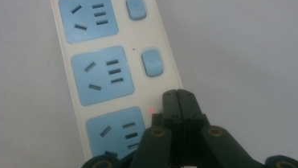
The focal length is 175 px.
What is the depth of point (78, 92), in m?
0.106
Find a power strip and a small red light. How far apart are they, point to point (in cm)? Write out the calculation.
Power strip: pixel (100, 76), depth ≈ 10.9 cm
Small red light: pixel (151, 109), depth ≈ 10.9 cm
Offset in the image plane ≈ 3.8 cm
Depth offset = 10.9 - 10.9 = 0.0 cm
Total distance = sqrt(offset in the image plane^2 + depth offset^2) = sqrt(3.8^2 + 0.0^2) = 3.8 cm
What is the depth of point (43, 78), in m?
0.133
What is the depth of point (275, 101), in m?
0.153
